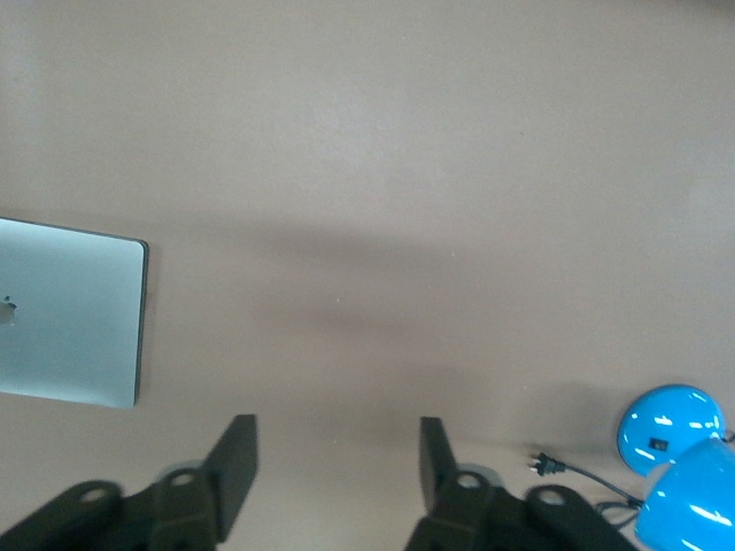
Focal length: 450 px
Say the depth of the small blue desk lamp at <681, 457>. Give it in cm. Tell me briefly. The camera is separated from the small blue desk lamp at <681, 457> by 36.7 centimetres.
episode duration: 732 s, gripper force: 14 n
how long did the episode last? 732 s
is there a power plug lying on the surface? yes, a black one
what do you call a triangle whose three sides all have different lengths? it's called a scalene triangle.
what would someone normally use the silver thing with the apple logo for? computer work, like typing or browsing
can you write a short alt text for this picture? a robot gripper over a plain beige surface with a closed silver laptop on the left and a shiny blue object with a black cord on the right.
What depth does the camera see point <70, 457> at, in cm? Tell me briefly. Relative to the camera, point <70, 457> sits at a depth of 56.6 centimetres.
